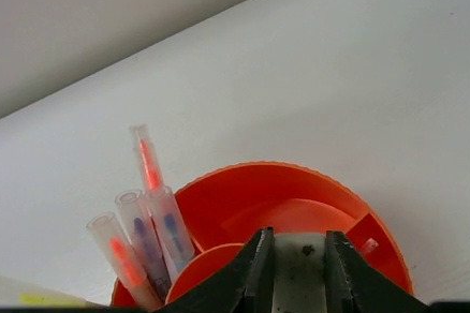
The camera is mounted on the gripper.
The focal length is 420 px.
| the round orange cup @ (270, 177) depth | 9.6 inches |
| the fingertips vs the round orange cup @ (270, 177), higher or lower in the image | lower |
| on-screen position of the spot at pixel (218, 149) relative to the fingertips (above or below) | above |
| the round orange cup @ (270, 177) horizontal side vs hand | left |
